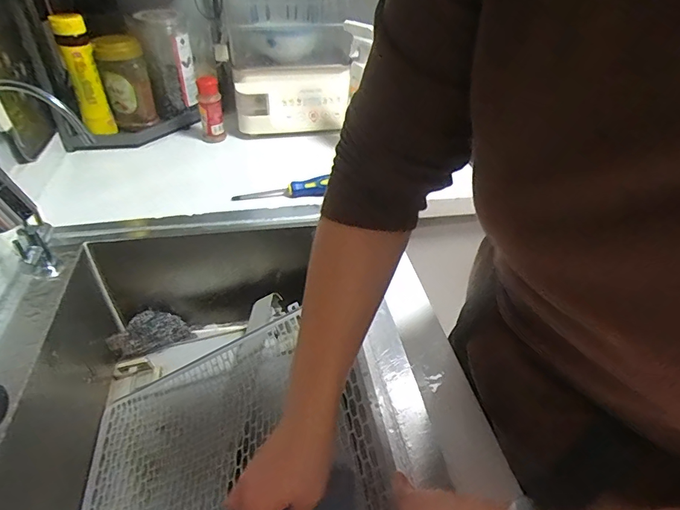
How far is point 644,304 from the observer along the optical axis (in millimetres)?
188

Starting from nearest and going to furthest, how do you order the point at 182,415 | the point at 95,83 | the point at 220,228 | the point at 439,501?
the point at 439,501, the point at 182,415, the point at 220,228, the point at 95,83

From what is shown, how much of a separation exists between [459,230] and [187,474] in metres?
0.59

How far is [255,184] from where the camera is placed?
1012mm

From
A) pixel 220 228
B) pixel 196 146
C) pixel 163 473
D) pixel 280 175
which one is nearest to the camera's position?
pixel 163 473

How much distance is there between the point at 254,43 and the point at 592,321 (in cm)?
86.8

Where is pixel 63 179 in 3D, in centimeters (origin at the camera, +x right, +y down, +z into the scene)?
(-49.3, -13.4, 78.0)

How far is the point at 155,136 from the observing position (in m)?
0.91

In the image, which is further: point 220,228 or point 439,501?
point 220,228

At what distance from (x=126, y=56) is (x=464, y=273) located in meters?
0.76

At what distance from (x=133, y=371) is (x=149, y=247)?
0.665 feet

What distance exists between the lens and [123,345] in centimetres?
70.6

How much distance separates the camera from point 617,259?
0.628 feet

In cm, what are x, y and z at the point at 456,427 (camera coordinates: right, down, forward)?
(14.4, 21.4, 54.3)

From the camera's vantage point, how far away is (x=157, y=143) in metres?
0.91

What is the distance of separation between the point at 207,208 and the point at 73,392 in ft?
1.57

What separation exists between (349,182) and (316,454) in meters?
0.23

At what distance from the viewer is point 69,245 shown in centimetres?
66.0

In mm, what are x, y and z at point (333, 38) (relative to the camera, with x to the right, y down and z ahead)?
(-15, -465, 940)

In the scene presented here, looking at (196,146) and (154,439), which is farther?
(196,146)

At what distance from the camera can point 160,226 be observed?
69.5cm

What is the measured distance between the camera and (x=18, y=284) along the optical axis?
1.890 ft

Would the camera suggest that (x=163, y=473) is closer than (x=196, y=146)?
Yes
